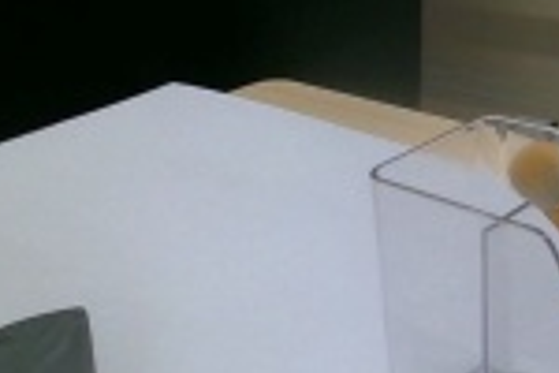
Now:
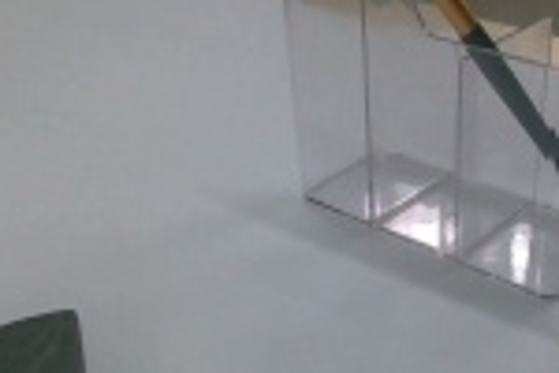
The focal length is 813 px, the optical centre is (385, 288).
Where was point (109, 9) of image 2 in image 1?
[168, 153]
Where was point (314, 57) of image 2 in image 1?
[415, 294]
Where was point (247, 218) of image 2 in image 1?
out of view
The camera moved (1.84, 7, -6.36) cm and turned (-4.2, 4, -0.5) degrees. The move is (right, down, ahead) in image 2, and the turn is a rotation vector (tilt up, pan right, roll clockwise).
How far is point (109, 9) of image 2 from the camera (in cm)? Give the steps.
Match in image 1: (168, 153)
Lens distortion: small
Corrected for the turn = (168, 153) rotated by (4.2, -4, 0.5) degrees = (104, 85)
Parallax in y = 85 - 9 = 76 px
Pixels from centre = 85 - 288 = -203 px
Depth = (focal length * move down - pixels from centre * move ahead) / parallax = (813 * 7 - (-203) * (-6.36)) / 76 = (5691 - 1291.08) / 76 = 4399.92 / 76 = 57.9 cm
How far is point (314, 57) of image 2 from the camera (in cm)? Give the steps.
Match in image 1: (415, 294)
Lens distortion: small
Corrected for the turn = (415, 294) rotated by (4.2, -4, 0.5) degrees = (358, 234)
Parallax in y = 234 - 57 = 177 px
Pixels from centre = 234 - 288 = -54 px
Depth = (focal length * move down - pixels from centre * move ahead) / parallax = (813 * 7 - (-54) * (-6.36)) / 177 = (5691 - 343.44) / 177 = 5347.56 / 177 = 30.2 cm
